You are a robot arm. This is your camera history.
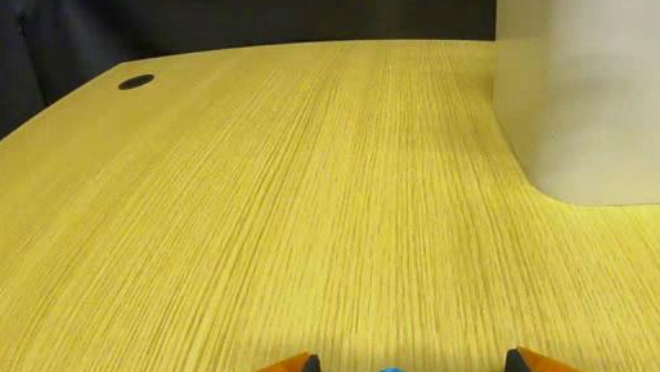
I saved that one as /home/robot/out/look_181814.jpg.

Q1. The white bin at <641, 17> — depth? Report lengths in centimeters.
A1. approx. 14.2 cm

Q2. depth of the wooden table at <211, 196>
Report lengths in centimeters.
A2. approx. 26.0 cm

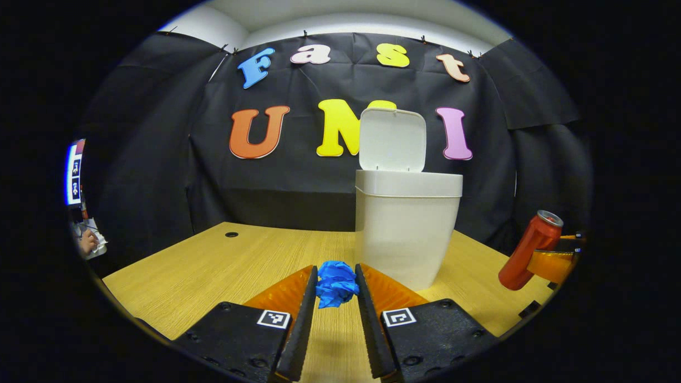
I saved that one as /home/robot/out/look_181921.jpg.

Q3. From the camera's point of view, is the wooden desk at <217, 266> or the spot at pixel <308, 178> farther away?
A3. the spot at pixel <308, 178>

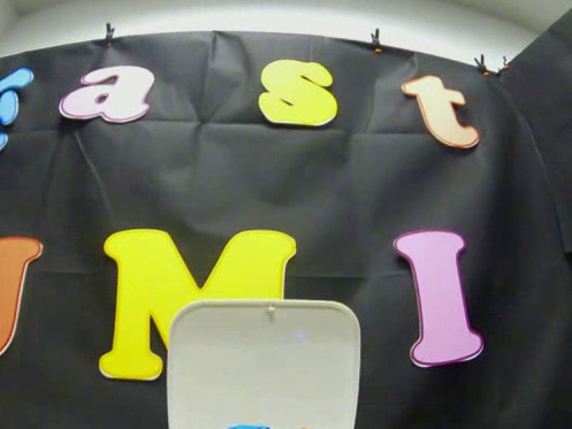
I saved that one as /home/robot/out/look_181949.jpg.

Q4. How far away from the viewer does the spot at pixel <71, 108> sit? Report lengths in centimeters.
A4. approx. 68.2 cm

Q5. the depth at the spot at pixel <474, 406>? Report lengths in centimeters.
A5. approx. 54.8 cm

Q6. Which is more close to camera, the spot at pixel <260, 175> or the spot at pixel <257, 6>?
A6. the spot at pixel <260, 175>

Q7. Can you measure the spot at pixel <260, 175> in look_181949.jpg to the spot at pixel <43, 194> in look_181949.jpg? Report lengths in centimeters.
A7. approx. 42.4 cm

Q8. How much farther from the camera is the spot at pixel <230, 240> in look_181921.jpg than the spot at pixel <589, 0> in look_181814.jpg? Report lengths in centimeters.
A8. 35.4 cm

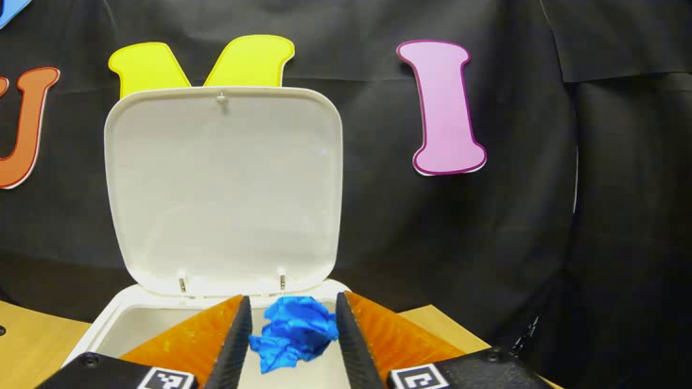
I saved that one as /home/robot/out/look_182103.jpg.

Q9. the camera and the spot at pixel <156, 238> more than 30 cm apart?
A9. no

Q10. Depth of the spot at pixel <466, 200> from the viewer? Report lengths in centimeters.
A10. approx. 59.3 cm

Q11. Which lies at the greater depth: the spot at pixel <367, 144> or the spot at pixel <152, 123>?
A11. the spot at pixel <367, 144>

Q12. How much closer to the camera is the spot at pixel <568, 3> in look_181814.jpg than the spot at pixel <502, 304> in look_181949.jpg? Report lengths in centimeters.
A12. 47.2 cm

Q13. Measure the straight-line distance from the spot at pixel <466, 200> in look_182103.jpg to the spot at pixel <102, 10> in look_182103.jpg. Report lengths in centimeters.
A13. approx. 84.9 cm

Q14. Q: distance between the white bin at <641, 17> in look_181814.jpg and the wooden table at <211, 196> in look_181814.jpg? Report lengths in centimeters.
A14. approx. 27.3 cm

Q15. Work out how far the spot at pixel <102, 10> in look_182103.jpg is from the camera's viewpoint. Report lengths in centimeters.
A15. approx. 32.2 cm

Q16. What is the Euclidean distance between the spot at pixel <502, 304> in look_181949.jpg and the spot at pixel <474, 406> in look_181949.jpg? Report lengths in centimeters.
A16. approx. 23.6 cm

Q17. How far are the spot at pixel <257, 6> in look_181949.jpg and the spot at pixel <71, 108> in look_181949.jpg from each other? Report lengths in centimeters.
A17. approx. 73.2 cm

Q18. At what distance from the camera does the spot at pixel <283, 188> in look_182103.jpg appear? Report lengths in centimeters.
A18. approx. 22.0 cm

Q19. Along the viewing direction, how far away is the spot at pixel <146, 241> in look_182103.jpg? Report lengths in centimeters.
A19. approx. 19.3 cm

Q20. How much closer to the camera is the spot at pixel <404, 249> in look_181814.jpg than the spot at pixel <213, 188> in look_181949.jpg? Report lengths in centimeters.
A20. 47.6 cm

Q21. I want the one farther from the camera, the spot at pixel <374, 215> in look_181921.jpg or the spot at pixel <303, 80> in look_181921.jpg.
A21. the spot at pixel <303, 80> in look_181921.jpg

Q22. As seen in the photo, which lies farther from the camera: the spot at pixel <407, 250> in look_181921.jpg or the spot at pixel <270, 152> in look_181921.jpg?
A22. the spot at pixel <270, 152> in look_181921.jpg

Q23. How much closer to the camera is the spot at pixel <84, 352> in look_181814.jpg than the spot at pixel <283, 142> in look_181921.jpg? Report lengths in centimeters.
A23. 48.6 cm

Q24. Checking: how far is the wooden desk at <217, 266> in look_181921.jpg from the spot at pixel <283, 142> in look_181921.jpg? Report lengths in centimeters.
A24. approx. 54.5 cm

